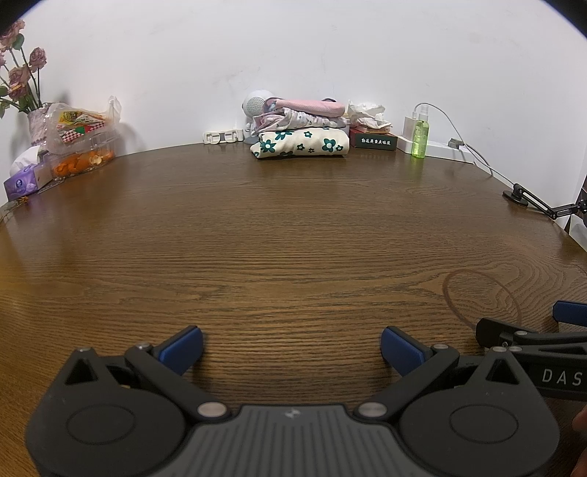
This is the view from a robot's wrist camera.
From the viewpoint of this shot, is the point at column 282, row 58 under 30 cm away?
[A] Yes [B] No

B

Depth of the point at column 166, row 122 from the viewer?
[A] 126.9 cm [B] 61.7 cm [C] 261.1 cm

B

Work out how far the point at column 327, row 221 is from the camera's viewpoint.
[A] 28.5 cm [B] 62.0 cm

A

